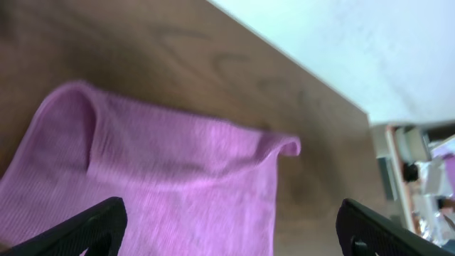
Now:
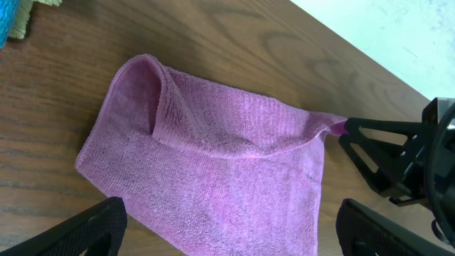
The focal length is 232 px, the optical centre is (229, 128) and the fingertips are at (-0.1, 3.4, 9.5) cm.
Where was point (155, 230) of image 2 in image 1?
out of view
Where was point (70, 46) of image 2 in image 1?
out of view
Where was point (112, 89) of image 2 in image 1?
[36, 123]
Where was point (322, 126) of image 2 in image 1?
[273, 146]
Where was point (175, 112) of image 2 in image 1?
[114, 144]
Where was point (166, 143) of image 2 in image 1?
[104, 180]
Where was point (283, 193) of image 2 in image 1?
[237, 218]
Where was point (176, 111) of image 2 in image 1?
[115, 144]
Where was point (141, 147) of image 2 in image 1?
[74, 188]
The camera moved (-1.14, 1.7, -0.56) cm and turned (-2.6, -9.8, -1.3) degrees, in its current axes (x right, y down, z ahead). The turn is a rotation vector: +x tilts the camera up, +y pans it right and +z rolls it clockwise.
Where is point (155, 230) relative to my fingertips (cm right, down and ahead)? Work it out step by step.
In image 1: out of view, so can't triangulate
Depth ≈ 19.0 cm
Right of the camera = (x - centre x) * depth / focal length = (155 - 229) * 19.0 / 232 = -6.1 cm
Down from the camera = (y - centre y) * depth / focal length = (230 - 128) * 19.0 / 232 = 8.4 cm
Offset = (right, down, depth) - fingertips = (-6.1, 8.4, 19.0) - (-0.1, 3.4, 9.5) = (-6.0, 5.0, 9.5) cm
Between the fingers? no
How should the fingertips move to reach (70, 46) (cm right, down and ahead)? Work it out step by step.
In image 1: out of view, so can't triangulate
Depth ≈ 18.5 cm
Right of the camera ≈ -12.9 cm
Down from the camera ≈ -6.6 cm
Offset = (right, down, depth) - fingertips = (-12.9, -6.6, 18.5) - (-0.1, 3.4, 9.5) = (-12.8, -10.0, 9.0) cm
Between the fingers? no
